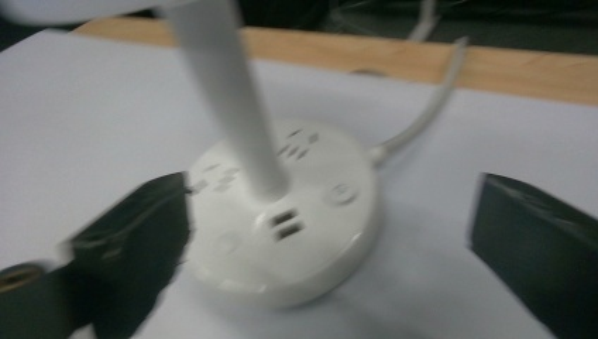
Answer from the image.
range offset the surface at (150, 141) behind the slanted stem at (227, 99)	0.148 m
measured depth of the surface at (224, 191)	0.177 m
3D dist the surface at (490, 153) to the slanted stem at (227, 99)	0.173 m
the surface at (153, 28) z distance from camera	0.481 m
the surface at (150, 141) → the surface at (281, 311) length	0.189 m
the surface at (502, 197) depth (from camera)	0.075 m
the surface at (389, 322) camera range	0.146 m
